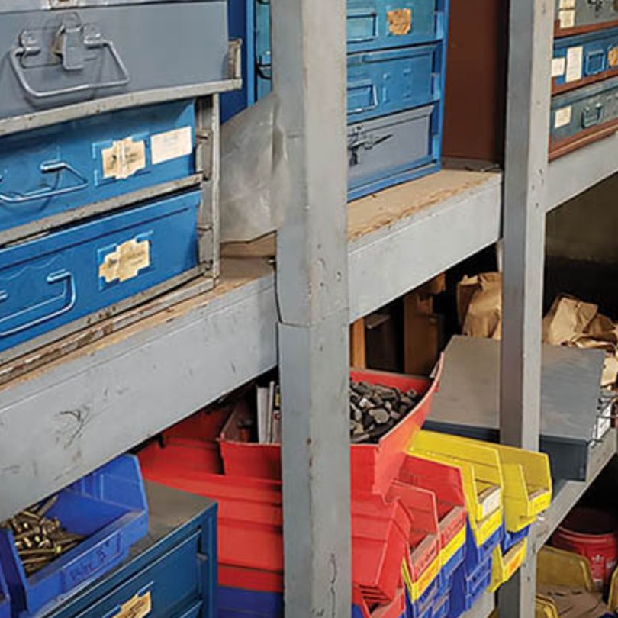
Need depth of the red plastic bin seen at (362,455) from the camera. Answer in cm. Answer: About 215.5cm.
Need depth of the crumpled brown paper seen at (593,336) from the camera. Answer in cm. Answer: About 343.0cm.
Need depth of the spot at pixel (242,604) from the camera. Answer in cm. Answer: About 206.8cm.
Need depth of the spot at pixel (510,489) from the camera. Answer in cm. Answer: About 248.6cm.
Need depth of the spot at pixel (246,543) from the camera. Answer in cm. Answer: About 207.2cm.
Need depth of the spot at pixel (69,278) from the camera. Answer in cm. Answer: About 170.6cm.
